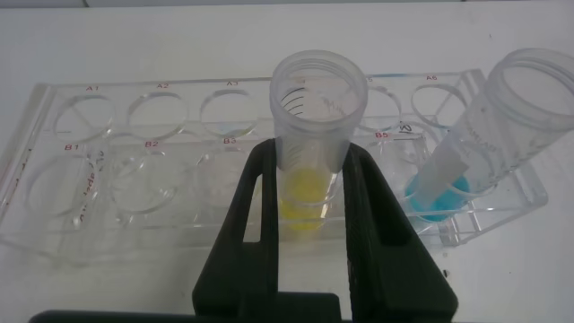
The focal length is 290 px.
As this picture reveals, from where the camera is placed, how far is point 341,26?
0.292 m

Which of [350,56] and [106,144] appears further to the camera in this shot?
[350,56]

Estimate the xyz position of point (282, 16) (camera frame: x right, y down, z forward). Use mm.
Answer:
(-2, -152, 297)

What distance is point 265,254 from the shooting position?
0.080m

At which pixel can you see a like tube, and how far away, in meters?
[489, 135], 0.103 meters

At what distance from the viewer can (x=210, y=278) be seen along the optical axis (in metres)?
0.073

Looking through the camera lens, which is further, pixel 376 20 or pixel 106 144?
pixel 376 20

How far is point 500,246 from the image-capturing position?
0.188 meters

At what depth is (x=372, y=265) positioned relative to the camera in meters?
0.075

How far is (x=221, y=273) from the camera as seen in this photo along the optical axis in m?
0.074

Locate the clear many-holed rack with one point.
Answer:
(117, 170)

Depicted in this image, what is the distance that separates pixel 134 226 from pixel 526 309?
243 mm

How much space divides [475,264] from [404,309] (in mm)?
153

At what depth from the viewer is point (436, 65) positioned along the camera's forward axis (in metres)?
0.268

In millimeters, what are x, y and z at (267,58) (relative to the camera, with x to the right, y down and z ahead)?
(-16, -97, 267)

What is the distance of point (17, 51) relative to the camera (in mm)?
262

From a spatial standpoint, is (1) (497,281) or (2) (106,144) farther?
(2) (106,144)

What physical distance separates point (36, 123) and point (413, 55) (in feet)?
1.073

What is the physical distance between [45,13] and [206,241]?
0.971 feet
